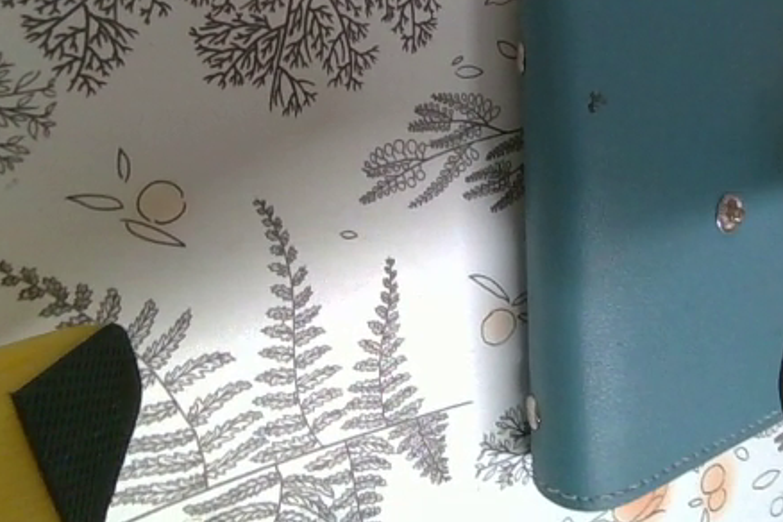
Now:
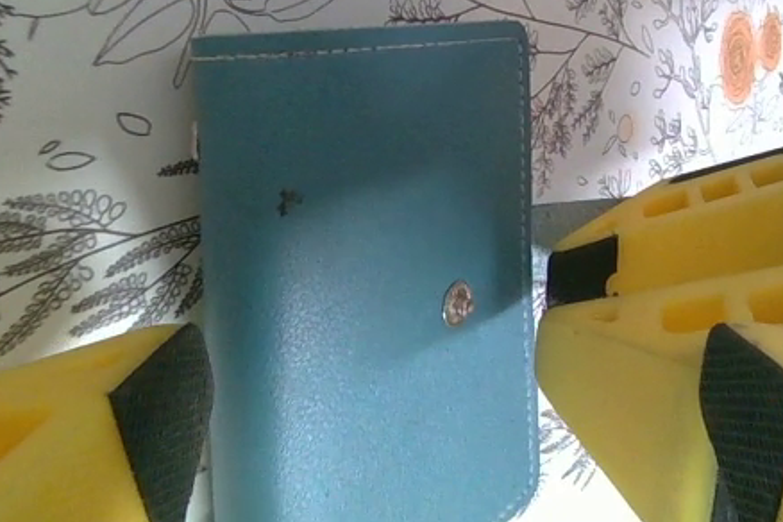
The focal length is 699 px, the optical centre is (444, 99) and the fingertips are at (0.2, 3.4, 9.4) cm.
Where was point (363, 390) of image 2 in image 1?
[649, 268]
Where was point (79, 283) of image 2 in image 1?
[470, 161]
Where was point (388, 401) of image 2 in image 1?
[669, 283]
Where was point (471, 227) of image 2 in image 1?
[741, 146]
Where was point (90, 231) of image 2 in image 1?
[478, 124]
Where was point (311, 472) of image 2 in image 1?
[608, 323]
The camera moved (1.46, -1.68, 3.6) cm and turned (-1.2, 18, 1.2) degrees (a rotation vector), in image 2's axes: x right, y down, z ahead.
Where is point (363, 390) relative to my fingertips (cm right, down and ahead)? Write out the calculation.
In image 1: (649, 268)
Lens distortion: small
Corrected for the turn = (649, 268) rotated by (1.2, -18, -1.2) degrees = (427, 244)
Parallax in y = 244 - 390 = -146 px
Pixels from centre = 244 - 99 = 145 px
Depth = (focal length · move down - pixels from centre · move ahead) / parallax = (699 · (-1.68) - 145 · 3.6) / (-146) = (-1174.32 - 522) / (-146) = -1696.32 / (-146) = 11.6 cm
Right of the camera = (x - centre x) · depth / focal length = (363 - 444) · 11.6 / 699 = -1.3 cm
Down from the camera = (y - centre y) · depth / focal length = (390 - 99) · 11.6 / 699 = 4.8 cm
From the fingertips = (right, down, depth) - fingertips = (-1.3, 4.8, 11.6) - (0.2, 3.4, 9.4) = (-1.5, 1.4, 2.2) cm
If I closed now, would that point be between the fingertips? no
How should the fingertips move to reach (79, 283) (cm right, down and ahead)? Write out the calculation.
In image 1: (470, 161)
Lens distortion: small
Corrected for the turn = (470, 161) rotated by (1.2, -18, -1.2) degrees = (247, 150)
Parallax in x = 247 - 79 = 168 px
Pixels from centre = 247 - 444 = -197 px
Depth = (focal length · move right - pixels from centre · move ahead) / parallax = (699 · 1.46 - (-197) · 3.6) / 168 = (1020.54 - (-709.2)) / 168 = 1729.74 / 168 = 10.3 cm
Right of the camera = (x - centre x) · depth / focal length = (79 - 444) · 10.3 / 699 = -5.4 cm
Down from the camera = (y - centre y) · depth / focal length = (283 - 99) · 10.3 / 699 = 2.7 cm
From the fingertips = (right, down, depth) - fingertips = (-5.4, 2.7, 10.3) - (0.2, 3.4, 9.4) = (-5.6, -0.7, 0.9) cm
If I closed now, would that point be between the fingertips? no
